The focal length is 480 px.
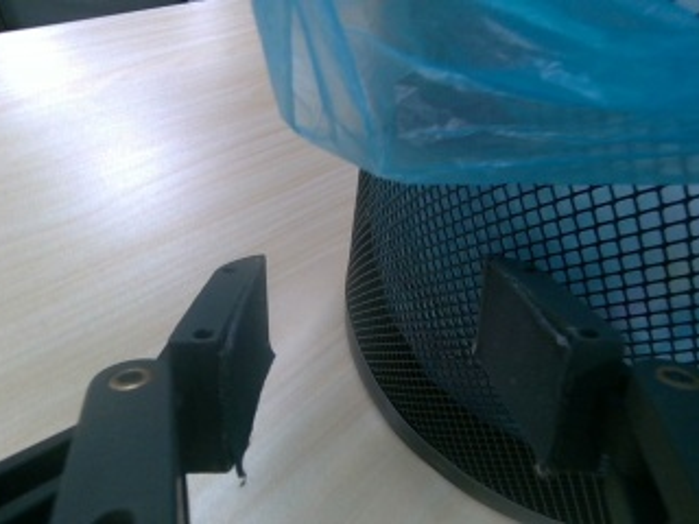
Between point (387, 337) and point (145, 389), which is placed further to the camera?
point (387, 337)

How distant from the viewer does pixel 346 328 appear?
22.5 cm

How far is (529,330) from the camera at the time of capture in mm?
80

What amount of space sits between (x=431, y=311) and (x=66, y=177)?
230 mm

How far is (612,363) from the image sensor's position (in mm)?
69

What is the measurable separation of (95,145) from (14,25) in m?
0.828

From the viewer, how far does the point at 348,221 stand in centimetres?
27.7

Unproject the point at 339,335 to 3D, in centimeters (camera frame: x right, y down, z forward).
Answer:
(-0.5, 3.4, 22.2)

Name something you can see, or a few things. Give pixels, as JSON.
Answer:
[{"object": "mesh", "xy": [569, 249]}]

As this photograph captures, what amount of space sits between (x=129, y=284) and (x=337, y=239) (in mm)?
110

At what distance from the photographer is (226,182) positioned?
0.932 feet

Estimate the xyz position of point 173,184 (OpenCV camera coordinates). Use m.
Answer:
(-0.104, -0.046, 0.275)

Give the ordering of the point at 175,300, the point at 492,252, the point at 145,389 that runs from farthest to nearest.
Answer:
the point at 175,300 → the point at 492,252 → the point at 145,389

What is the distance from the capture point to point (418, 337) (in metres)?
0.164

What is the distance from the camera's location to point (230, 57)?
0.394m

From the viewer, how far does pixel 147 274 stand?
0.747 ft

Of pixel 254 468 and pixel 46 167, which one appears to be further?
pixel 46 167
